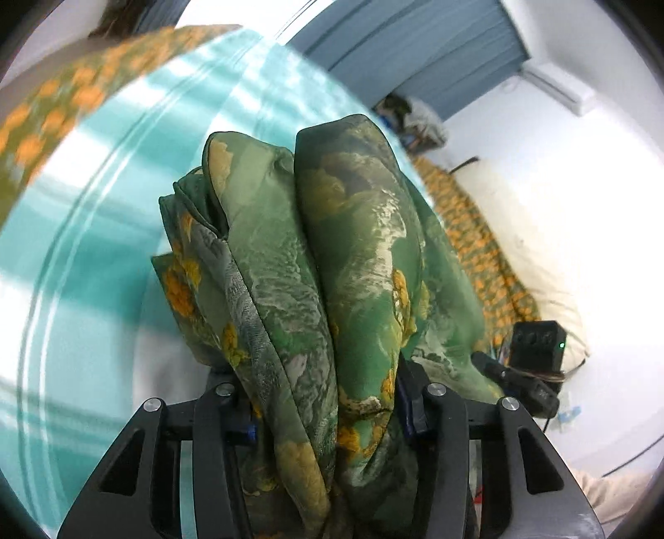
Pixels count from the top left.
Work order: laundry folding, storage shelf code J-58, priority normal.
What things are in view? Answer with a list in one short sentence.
In view are a green patterned cloth, black gripper jaws, a teal and white checked sheet, orange-flowered fabric, a cream cushion-like item, a small black device and a grey-blue curtain-like surface.

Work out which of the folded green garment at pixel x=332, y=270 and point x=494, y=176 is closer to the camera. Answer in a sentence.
Of the folded green garment at pixel x=332, y=270 and point x=494, y=176, nearest the camera position is the folded green garment at pixel x=332, y=270.

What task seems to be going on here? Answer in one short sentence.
A gripper seems to be handling or folding a piece of cloth over a bed.

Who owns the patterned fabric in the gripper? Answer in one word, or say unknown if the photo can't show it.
Unknown

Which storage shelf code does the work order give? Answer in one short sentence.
The work order gives storage shelf code J-58.

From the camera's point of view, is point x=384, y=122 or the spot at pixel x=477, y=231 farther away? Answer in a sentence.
From the camera's viewpoint, the farther of the spot at pixel x=477, y=231 and point x=384, y=122 is point x=384, y=122.

